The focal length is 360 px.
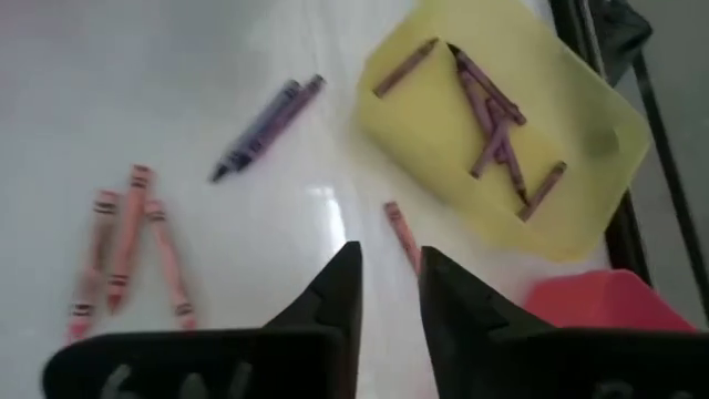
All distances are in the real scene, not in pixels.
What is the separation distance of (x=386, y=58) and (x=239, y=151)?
0.14 m

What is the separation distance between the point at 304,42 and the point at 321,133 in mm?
90

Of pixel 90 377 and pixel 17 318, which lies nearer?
pixel 90 377

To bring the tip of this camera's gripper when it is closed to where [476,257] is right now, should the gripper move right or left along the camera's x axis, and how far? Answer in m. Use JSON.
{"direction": "right", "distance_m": 0.098}

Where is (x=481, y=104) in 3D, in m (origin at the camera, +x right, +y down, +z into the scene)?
(0.109, -0.085, 0.315)

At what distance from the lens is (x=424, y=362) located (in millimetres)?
297

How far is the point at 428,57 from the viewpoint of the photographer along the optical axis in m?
0.32

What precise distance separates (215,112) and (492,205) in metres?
0.24

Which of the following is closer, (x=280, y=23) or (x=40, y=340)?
(x=40, y=340)

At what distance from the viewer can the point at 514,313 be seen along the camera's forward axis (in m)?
0.07

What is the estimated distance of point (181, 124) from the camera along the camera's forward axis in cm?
28.8

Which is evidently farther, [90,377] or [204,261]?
[204,261]

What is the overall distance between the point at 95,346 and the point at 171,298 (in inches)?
10.19

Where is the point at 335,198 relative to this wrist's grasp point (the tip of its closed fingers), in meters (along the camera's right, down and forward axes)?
(-0.030, -0.020, 0.198)

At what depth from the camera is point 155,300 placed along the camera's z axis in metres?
0.26

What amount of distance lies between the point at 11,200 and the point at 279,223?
0.18 metres

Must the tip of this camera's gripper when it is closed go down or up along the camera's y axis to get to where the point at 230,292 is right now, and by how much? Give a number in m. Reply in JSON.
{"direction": "down", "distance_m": 0.050}

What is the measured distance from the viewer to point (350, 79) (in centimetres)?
33.3

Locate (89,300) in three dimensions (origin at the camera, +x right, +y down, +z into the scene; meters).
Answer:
(-0.187, 0.069, 0.247)

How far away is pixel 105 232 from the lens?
0.26 meters

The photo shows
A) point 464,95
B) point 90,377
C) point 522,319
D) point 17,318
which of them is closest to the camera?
point 90,377

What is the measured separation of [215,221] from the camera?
28.0 cm

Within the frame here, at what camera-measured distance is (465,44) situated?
319mm

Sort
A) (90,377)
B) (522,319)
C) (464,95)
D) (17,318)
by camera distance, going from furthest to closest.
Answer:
(464,95), (17,318), (522,319), (90,377)

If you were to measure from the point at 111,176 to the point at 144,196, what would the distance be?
2.9 centimetres

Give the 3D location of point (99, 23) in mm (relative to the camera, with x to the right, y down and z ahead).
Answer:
(-209, -143, 286)

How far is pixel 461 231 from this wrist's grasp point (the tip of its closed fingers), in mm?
232
